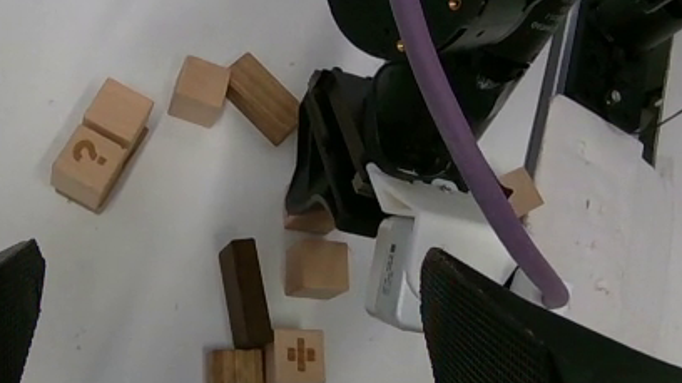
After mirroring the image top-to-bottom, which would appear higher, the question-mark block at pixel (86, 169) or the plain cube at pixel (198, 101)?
the question-mark block
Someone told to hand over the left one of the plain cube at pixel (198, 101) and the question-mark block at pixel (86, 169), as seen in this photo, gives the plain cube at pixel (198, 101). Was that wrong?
yes
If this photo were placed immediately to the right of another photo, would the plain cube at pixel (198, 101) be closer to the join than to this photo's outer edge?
yes
